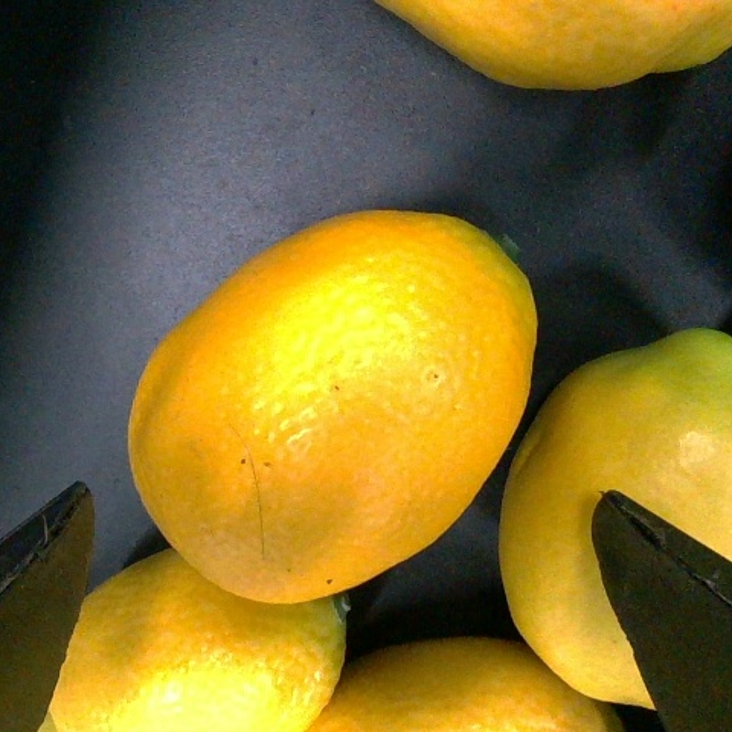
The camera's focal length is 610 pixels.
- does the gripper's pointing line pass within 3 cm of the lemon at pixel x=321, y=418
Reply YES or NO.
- YES
